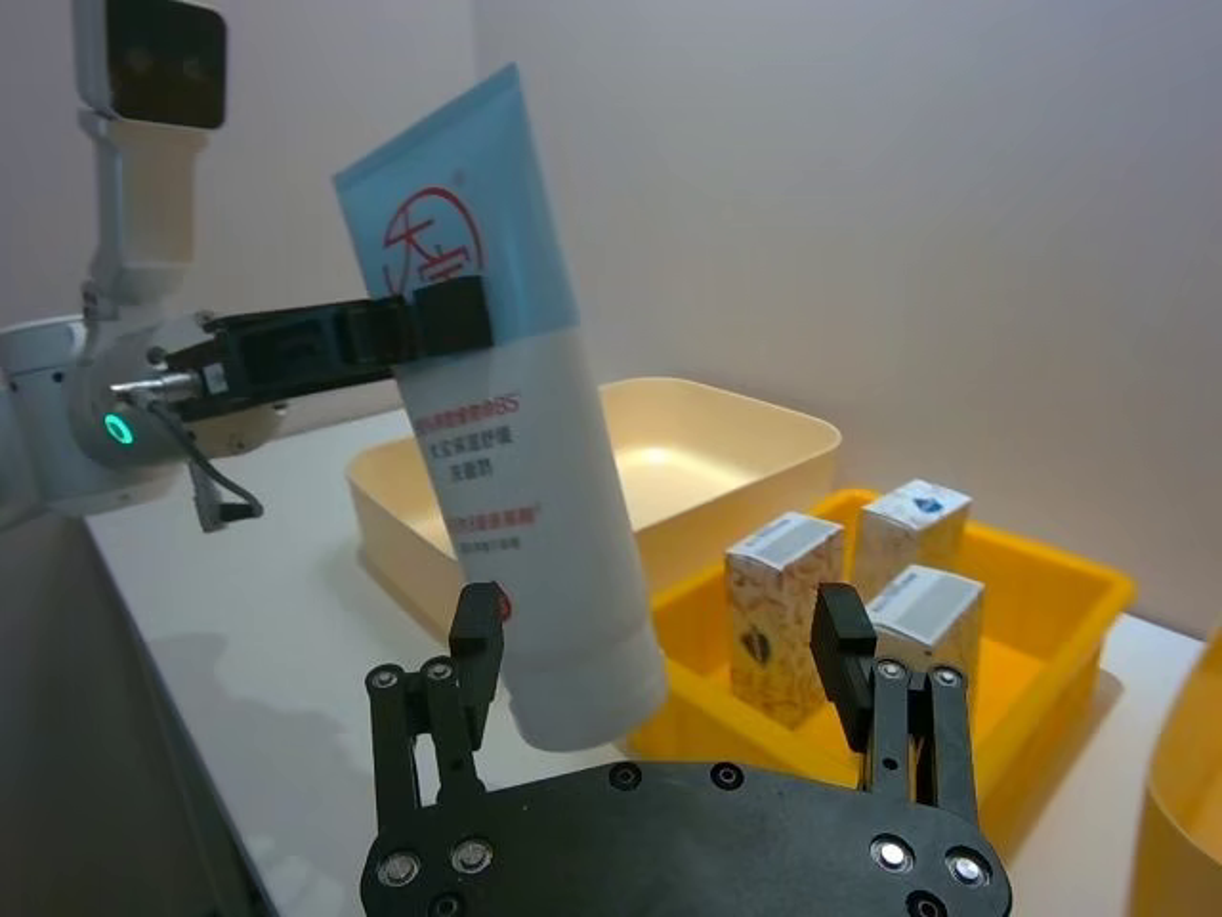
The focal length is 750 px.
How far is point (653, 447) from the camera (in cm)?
76.4
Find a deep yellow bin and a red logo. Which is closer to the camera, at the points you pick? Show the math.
Deep yellow bin: at (1054, 602), depth ≈ 42.8 cm
Red logo: at (430, 239), depth ≈ 19.8 cm
Compare the depths: 19.8 < 42.8
Closer to the camera: red logo
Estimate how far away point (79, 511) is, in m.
0.337
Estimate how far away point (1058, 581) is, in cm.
42.3
